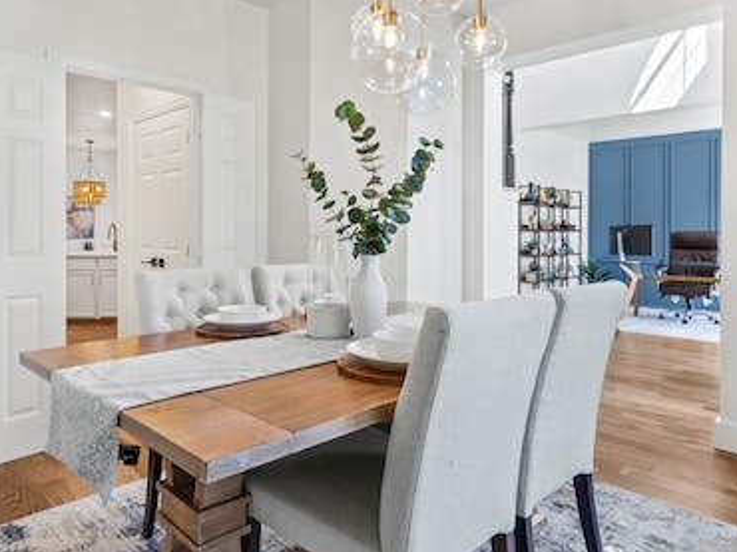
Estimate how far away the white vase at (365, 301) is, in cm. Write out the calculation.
Opposite edges: (368, 255), (368, 337)
True size: about 27.7 cm
Size in the image = 337 - 255 = 82 px
Focal length: about 560 px
Distance = focal length * true size / size in the image = 560 * 27.7 / 82 = 189.2 cm
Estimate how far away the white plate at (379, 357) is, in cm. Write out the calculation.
Opposite edges: (346, 347), (409, 361)
True size: about 17.8 cm
Size in the image = sqrt((409 - 346)^2 + (361 - 347)^2) = 65 px
Distance = focal length * true size / size in the image = 560 * 17.8 / 65 = 153.4 cm
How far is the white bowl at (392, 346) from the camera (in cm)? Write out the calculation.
Opposite edges: (372, 339), (416, 339)
True size: about 12.2 cm
Size in the image = 416 - 372 = 44 px
Distance = focal length * true size / size in the image = 560 * 12.2 / 44 = 155.3 cm
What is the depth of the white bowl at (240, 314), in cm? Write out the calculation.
Opposite edges: (216, 315), (270, 313)
True size: about 19.7 cm
Size in the image = sqrt((270 - 216)^2 + (315 - 313)^2) = 54 px
Distance = focal length * true size / size in the image = 560 * 19.7 / 54 = 204.3 cm
